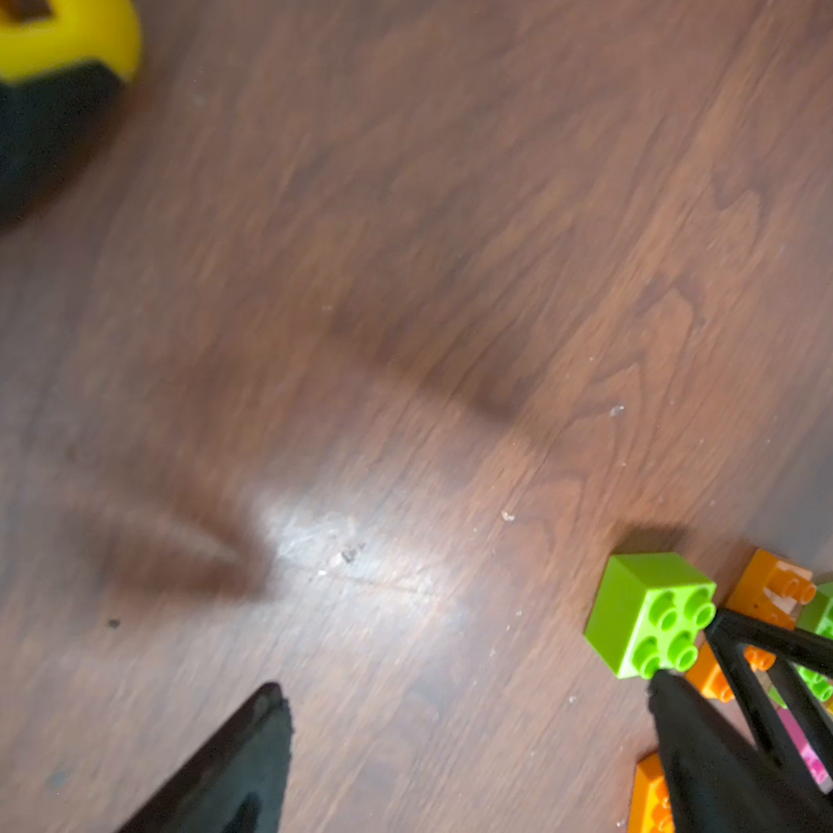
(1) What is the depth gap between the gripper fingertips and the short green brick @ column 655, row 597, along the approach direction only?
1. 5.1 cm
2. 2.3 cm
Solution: 1.
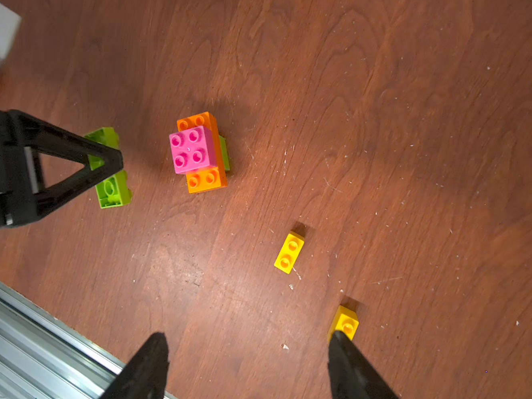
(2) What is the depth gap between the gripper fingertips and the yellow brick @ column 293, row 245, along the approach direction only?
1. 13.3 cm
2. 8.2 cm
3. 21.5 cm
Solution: 1.
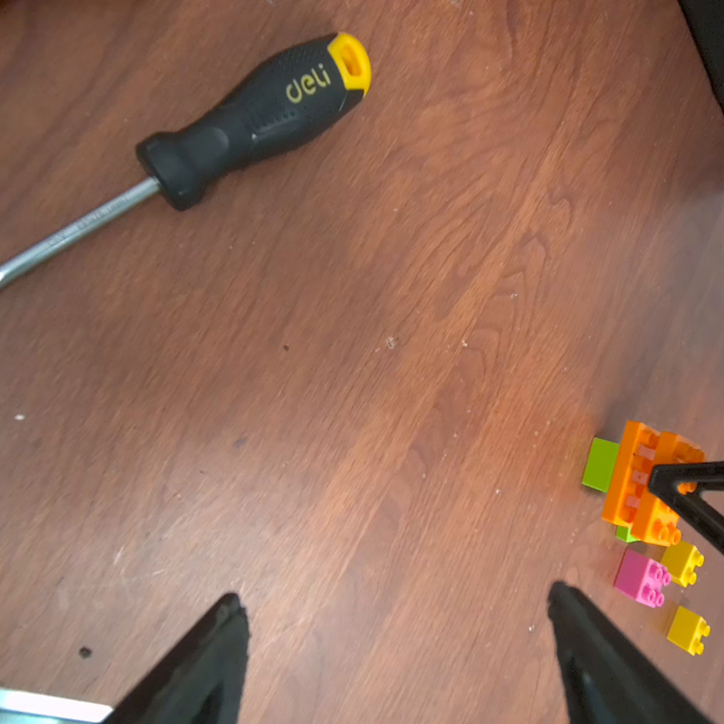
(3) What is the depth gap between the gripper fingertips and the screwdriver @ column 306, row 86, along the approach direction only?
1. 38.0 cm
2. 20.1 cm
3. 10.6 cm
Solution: 3.
